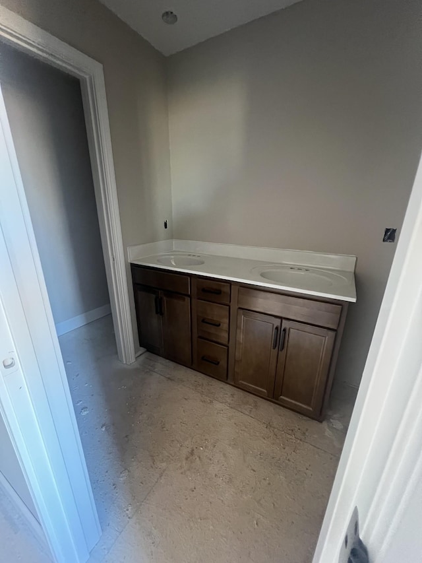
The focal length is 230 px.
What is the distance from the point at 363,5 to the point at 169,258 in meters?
1.95

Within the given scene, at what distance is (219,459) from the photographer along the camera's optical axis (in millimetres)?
1252

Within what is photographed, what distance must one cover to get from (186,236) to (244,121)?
1042 millimetres

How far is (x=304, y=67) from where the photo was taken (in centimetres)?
149

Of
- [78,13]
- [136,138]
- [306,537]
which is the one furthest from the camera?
[136,138]

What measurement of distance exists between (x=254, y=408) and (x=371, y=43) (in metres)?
2.28

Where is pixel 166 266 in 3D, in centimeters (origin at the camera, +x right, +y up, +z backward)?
(-33, 11, -174)

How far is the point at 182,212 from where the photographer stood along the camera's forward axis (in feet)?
7.27

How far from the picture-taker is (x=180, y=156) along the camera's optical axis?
2.10 m

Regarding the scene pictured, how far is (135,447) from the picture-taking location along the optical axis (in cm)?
132

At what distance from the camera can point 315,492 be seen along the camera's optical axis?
112 centimetres

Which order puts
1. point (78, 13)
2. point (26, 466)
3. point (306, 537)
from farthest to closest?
point (78, 13)
point (306, 537)
point (26, 466)

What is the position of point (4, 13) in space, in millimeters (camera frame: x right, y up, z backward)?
(-952, 1233, -1072)

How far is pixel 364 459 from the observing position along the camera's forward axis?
34cm

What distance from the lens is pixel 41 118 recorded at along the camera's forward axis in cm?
215

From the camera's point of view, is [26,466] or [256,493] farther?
[256,493]

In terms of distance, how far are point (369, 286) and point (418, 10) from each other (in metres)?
1.47

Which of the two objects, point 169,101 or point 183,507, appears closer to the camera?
point 183,507

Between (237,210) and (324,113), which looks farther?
(237,210)

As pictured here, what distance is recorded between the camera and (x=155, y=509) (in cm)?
105

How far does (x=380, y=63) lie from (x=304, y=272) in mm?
1243

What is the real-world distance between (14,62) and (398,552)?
323 cm

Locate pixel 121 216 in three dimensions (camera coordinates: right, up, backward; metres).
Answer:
(-0.68, 0.49, -1.78)
